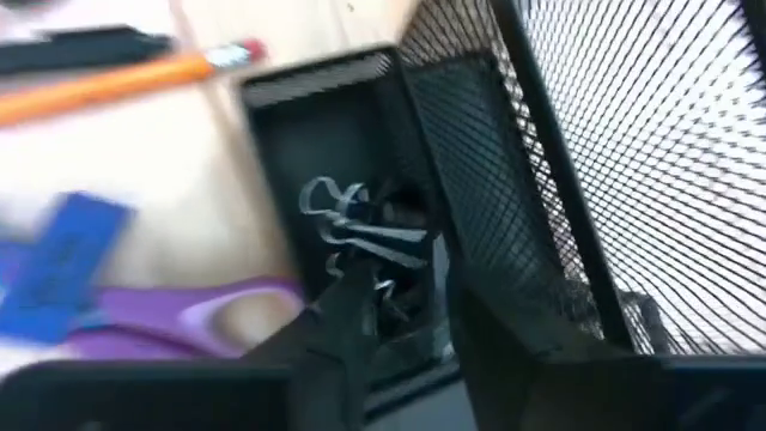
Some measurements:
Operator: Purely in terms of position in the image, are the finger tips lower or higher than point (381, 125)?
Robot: Lower
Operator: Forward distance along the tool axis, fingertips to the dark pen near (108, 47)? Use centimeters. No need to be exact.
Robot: 6 cm
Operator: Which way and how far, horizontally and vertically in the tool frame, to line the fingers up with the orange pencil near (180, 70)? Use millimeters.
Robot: Left: 87 mm and up: 56 mm
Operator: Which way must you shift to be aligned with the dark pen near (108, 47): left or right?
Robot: Left
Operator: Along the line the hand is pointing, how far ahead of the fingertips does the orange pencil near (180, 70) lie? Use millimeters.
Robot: 62 mm
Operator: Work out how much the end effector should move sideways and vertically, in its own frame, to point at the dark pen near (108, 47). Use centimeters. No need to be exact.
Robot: Left: 11 cm and up: 6 cm
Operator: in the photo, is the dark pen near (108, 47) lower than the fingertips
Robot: No
